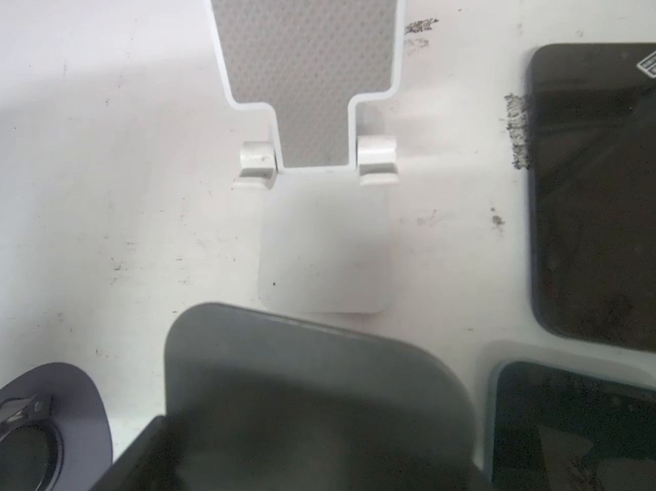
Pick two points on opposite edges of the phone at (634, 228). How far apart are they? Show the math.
True size: about 14.7 cm
Edges: (630, 43), (637, 348)
Apparent size = sqrt((637 - 630)^2 + (348 - 43)^2) = 305 px
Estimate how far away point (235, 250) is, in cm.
19.1
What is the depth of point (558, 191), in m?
0.17
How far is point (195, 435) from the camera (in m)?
0.08
